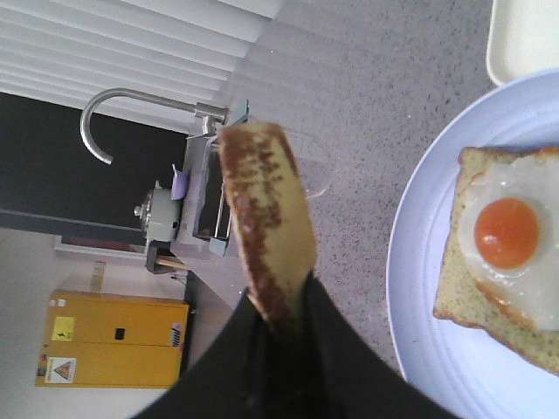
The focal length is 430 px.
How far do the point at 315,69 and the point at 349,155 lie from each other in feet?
0.703

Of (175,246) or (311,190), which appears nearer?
(311,190)

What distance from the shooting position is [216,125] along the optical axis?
4.135ft

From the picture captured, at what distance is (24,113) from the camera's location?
5.946 ft

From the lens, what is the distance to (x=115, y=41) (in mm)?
1199

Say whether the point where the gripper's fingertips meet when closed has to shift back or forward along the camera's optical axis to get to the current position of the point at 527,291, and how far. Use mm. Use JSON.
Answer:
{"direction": "forward", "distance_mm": 96}

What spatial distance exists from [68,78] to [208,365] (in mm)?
1651

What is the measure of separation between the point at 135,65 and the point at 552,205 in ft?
4.337

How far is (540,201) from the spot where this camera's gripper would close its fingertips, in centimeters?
16.4

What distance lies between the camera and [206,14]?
3.190ft

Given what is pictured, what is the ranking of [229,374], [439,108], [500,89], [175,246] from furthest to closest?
[175,246]
[439,108]
[500,89]
[229,374]

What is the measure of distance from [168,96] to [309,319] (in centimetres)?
156.1

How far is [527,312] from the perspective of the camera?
0.213 m

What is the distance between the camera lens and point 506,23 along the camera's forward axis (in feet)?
0.970

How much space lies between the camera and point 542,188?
8.48 inches

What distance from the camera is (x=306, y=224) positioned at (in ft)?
0.322

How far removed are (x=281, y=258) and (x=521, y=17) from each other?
11.37 inches

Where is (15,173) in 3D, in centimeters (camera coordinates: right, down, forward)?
(-108.8, -10.9, 180.7)

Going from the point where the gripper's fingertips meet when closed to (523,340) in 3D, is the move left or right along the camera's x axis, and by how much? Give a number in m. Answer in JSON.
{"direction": "right", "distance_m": 0.122}

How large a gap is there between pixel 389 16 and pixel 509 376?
0.368 meters

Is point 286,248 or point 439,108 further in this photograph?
point 439,108

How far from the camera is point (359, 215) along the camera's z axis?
44.6 centimetres

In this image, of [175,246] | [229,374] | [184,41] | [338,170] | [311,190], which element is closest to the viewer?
[229,374]

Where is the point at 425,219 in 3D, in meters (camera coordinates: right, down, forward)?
(0.111, 0.015, 0.321)

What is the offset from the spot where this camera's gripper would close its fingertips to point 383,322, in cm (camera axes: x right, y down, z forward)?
(9.0, 7.6, 26.0)

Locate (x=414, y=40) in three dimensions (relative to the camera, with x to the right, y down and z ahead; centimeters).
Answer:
(13.1, -15.1, 41.2)

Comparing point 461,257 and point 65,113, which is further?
point 65,113
